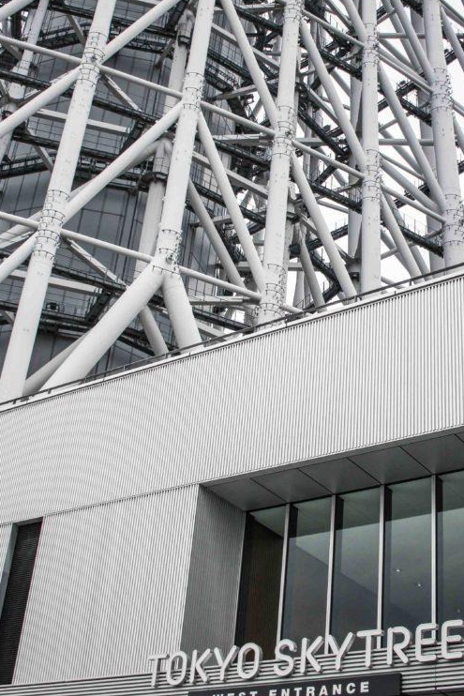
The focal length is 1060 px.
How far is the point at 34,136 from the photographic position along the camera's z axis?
54.0 metres

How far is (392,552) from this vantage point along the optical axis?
2298 centimetres

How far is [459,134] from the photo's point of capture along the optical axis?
180ft

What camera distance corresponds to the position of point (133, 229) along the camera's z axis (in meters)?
54.2

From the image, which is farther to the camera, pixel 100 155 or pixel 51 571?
pixel 100 155

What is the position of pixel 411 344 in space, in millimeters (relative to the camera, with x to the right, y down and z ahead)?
(3965, -72, 23202)

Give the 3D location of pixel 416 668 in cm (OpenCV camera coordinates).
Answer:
(331, 574, 1904)

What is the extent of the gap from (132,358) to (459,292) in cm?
3065

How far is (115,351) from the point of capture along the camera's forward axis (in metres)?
51.5

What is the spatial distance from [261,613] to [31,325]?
1478 centimetres

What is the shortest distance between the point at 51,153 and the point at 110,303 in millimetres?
12400

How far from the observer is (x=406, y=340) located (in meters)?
23.4

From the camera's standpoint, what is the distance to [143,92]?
57.4 meters

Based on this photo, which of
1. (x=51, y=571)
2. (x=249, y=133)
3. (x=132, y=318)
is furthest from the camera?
(x=249, y=133)

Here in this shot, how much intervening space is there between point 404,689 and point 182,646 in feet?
19.6

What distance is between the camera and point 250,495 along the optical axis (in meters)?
25.4

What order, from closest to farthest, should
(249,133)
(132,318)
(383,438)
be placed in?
(383,438)
(132,318)
(249,133)

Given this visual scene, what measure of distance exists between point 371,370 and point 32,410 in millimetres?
10803

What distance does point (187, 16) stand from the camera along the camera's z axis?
55.4m

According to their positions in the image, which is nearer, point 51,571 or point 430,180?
point 51,571

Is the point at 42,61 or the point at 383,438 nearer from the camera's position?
the point at 383,438

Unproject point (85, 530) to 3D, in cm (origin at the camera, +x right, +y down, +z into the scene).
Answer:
(-365, 455, 2662)

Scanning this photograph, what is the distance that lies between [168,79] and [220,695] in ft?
140
